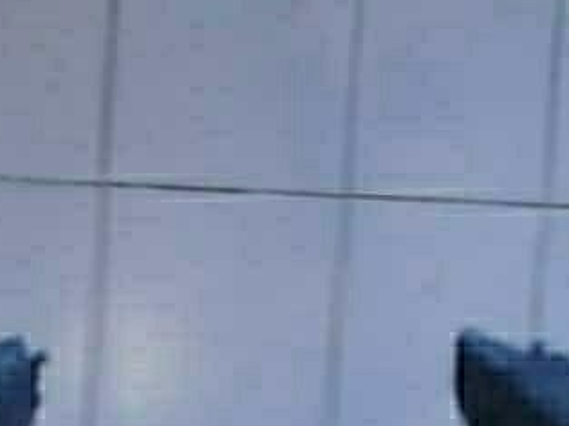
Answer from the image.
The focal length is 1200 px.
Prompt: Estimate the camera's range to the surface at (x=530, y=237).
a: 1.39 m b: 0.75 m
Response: a

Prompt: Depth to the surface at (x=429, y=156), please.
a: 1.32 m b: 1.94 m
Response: a

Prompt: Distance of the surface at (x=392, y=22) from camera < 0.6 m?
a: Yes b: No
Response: b

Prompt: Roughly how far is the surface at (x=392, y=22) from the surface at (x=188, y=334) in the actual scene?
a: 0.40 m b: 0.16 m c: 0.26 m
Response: a

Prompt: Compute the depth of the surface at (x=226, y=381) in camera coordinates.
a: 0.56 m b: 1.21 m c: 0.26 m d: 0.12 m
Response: b

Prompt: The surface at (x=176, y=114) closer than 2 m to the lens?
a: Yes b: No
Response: a

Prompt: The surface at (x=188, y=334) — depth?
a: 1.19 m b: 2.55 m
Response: a

